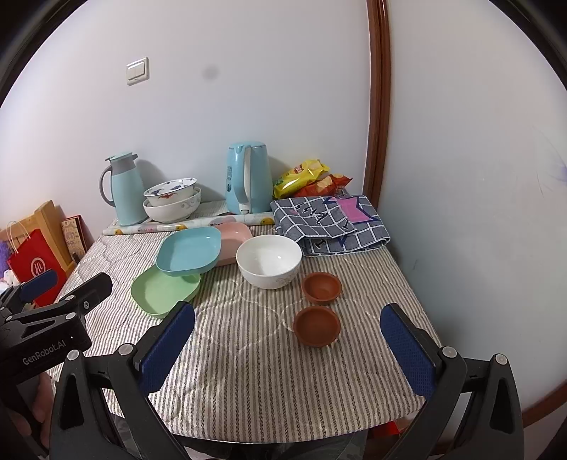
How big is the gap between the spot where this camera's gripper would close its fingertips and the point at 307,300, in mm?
267

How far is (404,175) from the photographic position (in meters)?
0.565

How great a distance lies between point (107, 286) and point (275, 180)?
66.0cm

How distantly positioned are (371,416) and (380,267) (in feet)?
1.042

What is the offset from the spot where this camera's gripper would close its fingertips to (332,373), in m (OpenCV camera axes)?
(0.064, 0.154, 0.139)

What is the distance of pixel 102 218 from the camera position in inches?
27.29

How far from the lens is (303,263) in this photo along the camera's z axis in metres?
0.465

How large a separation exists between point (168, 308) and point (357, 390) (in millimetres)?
349

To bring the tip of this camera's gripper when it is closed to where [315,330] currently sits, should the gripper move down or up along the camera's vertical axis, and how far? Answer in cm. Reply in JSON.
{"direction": "down", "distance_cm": 10.2}

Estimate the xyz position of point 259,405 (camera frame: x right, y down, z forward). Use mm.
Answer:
(-38, 219, 229)

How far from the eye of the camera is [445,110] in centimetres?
32.6

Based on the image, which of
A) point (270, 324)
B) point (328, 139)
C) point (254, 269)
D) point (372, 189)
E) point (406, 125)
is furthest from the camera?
point (372, 189)

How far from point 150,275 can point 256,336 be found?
274 millimetres

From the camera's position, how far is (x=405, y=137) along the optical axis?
517 mm

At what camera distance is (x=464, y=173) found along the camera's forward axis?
1.069ft

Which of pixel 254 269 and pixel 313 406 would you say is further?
pixel 254 269

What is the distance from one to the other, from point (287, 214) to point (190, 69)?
0.571 m

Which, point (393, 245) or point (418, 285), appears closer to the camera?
point (418, 285)

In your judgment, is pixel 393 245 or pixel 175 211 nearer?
pixel 175 211

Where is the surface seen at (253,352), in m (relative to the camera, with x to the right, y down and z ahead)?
(-0.052, 0.169, 0.297)

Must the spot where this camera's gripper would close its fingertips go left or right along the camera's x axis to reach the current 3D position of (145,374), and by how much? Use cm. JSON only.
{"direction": "left", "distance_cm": 5.4}

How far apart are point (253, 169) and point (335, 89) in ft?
1.273

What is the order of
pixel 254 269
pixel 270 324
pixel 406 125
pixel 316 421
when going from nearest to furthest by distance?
pixel 316 421 → pixel 270 324 → pixel 254 269 → pixel 406 125

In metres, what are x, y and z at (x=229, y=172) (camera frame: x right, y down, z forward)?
(-0.165, -0.191, 0.575)

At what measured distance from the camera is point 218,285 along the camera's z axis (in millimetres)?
413

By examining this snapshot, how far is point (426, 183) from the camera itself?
1.532ft

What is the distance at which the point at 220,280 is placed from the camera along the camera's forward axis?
42.2 cm
